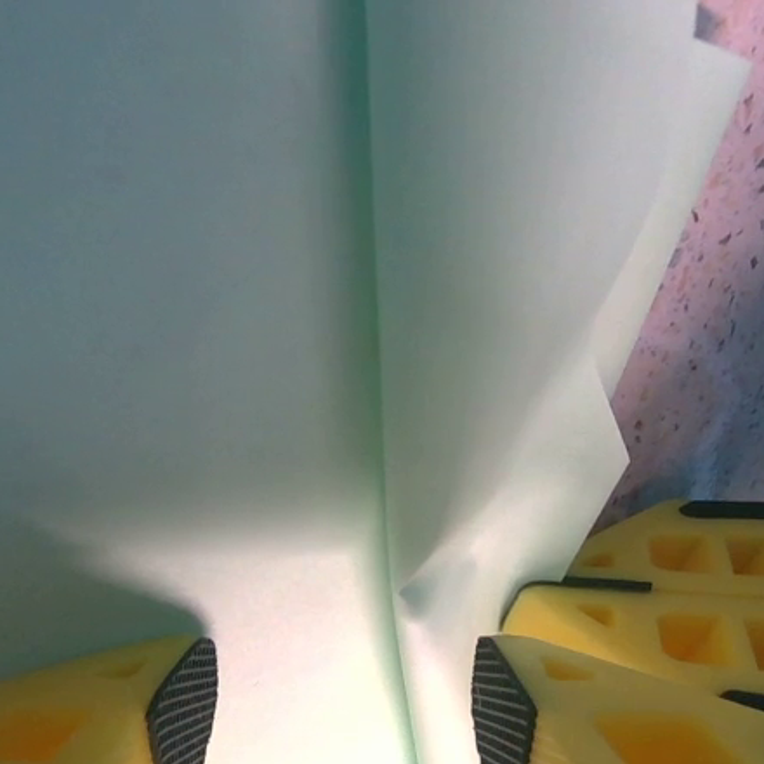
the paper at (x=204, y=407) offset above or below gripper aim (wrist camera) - up by 1.5 inches
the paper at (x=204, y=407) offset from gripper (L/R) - left by 0.6 inches
